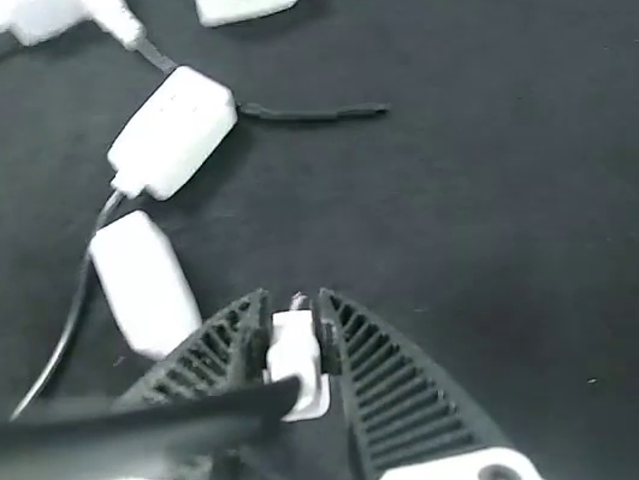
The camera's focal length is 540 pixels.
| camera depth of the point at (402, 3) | 10.4 in |
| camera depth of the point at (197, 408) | 3.1 in |
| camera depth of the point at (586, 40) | 9.8 in |
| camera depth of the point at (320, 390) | 4.8 in |
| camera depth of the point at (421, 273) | 8.4 in |
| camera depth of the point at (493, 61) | 9.8 in |
